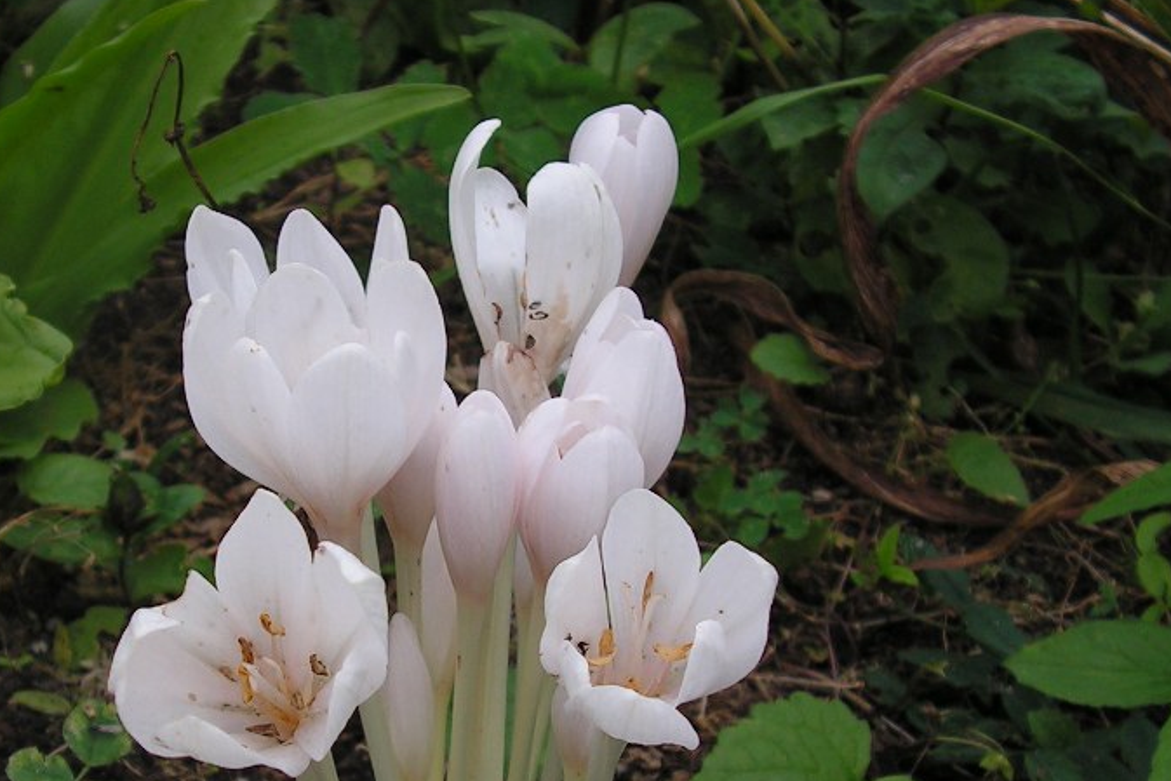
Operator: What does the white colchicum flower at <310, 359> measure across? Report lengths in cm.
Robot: Best guess: 4.8 centimetres.
